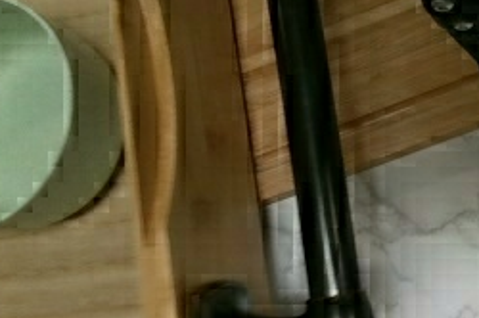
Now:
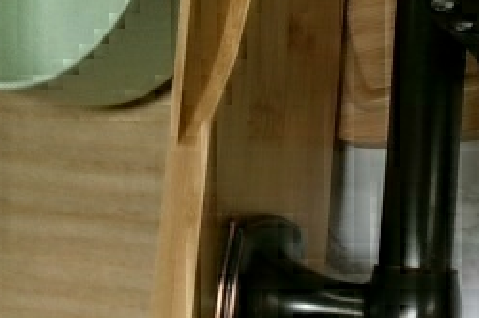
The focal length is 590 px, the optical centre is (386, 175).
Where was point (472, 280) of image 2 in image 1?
hidden
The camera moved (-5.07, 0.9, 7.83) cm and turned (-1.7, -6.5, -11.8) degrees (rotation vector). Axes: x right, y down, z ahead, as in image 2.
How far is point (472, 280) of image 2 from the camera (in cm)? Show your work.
Same point in image 1: hidden, so can't triangulate
Estimated depth ~ 25.1 cm
